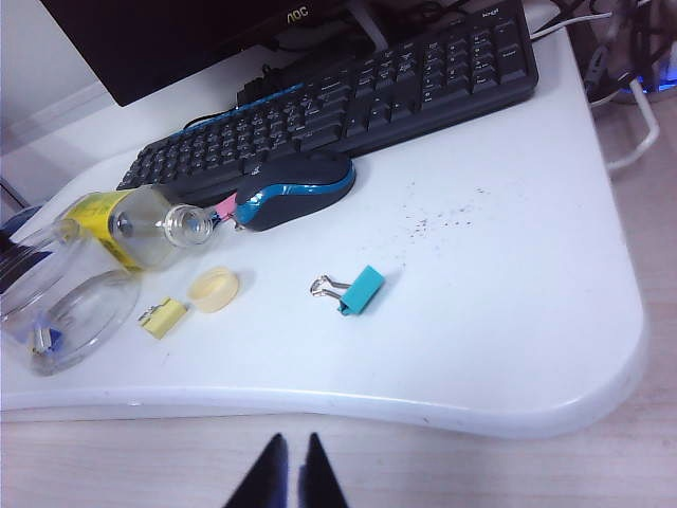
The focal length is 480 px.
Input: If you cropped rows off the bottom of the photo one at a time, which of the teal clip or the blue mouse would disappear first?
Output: The teal clip.
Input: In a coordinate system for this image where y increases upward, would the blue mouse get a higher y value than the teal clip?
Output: Yes.
